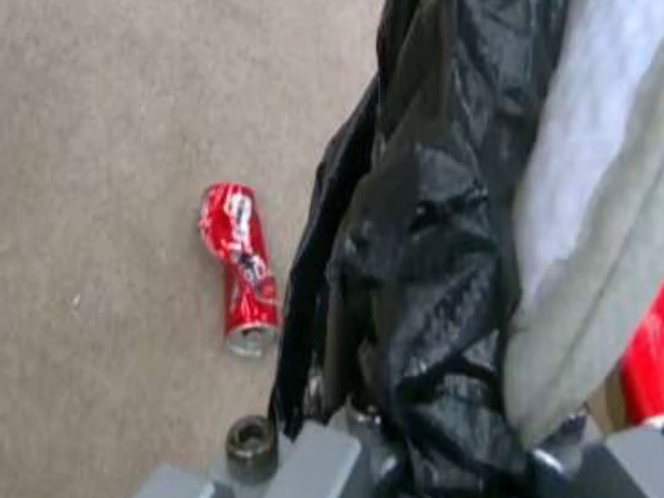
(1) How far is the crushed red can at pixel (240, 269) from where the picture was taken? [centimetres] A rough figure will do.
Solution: ~61 centimetres
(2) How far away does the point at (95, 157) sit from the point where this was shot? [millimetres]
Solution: ~624 millimetres
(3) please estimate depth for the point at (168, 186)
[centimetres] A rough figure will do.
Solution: ~66 centimetres
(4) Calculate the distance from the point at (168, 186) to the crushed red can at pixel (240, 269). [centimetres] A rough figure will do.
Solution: ~12 centimetres
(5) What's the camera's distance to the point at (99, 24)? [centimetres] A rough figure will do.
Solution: ~69 centimetres
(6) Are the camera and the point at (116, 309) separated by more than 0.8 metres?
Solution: no
